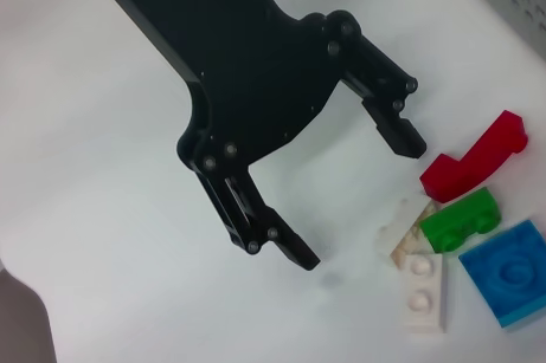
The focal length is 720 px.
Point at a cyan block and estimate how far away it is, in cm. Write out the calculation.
Position in the image: (514, 267)
Endpoints: (498, 236), (538, 308)
Apparent span = √((538 - 498)² + (308 - 236)²) = 82 px
Physical span ≈ 3.2 cm
Distance = focal length · physical span / apparent span = 720 · 3.2 / 82 = 28.1 cm
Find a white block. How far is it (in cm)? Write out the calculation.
Position in the image: (422, 273)
Endpoints: (422, 254), (422, 332)
Apparent span = 332 - 254 = 78 px
Physical span ≈ 3.3 cm
Distance = focal length · physical span / apparent span = 720 · 3.3 / 78 = 30.5 cm
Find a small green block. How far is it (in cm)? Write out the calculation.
Position in the image: (474, 214)
Endpoints: (429, 240), (496, 203)
Apparent span = √((496 - 429)² + (240 - 203)²) = 77 px
Physical span ≈ 3.1 cm
Distance = focal length · physical span / apparent span = 720 · 3.1 / 77 = 29.0 cm
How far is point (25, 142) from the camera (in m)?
0.477
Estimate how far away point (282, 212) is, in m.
0.355
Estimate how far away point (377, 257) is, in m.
0.319
